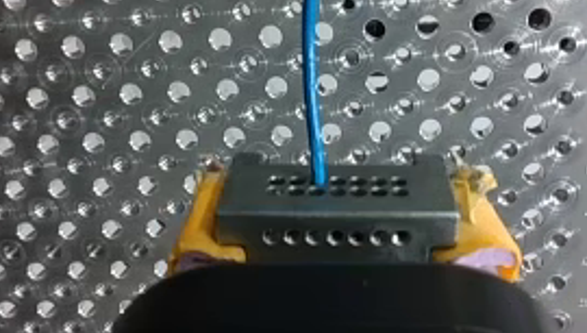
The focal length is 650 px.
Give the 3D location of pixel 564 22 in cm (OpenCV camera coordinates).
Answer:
(10.0, -5.3, 23.4)

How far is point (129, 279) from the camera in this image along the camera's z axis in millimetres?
304

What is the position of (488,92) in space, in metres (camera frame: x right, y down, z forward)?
(0.076, -0.029, 0.248)

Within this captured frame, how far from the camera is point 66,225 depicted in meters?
0.301

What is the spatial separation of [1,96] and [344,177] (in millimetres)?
208

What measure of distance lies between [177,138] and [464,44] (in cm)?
12.3

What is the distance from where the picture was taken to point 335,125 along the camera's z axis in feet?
0.861

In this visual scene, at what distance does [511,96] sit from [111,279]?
0.637ft

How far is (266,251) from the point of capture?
11.7cm

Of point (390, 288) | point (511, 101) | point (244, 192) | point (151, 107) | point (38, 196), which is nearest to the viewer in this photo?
point (390, 288)

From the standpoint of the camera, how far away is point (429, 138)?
25.8 cm

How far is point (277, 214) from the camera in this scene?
0.113m

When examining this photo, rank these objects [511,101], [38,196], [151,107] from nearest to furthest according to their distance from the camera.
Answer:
[511,101], [151,107], [38,196]

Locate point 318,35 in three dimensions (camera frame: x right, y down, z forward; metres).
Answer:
(0.010, -0.050, 0.250)

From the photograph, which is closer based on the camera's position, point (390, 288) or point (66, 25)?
point (390, 288)

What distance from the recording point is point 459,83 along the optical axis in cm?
24.8

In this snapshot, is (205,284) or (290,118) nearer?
(205,284)

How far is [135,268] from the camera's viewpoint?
30.2 centimetres

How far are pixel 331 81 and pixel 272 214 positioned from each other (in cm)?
15.0

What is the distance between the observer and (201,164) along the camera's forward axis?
278 millimetres

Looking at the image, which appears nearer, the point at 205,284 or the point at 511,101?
the point at 205,284

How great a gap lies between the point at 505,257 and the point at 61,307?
253 mm
